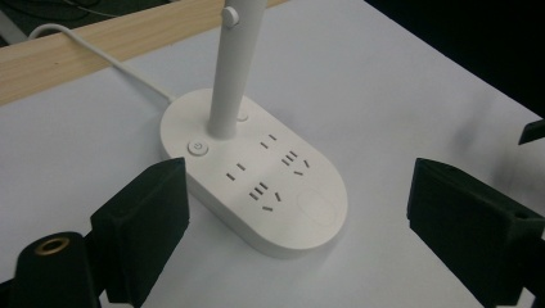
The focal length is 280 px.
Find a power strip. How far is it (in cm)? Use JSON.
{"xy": [265, 182], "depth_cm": 22.6}
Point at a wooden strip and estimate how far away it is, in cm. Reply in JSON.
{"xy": [43, 62], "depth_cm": 29.3}
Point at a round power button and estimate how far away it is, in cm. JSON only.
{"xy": [197, 146], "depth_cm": 22.5}
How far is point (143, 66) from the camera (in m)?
0.299
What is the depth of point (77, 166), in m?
0.224
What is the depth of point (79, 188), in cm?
21.6
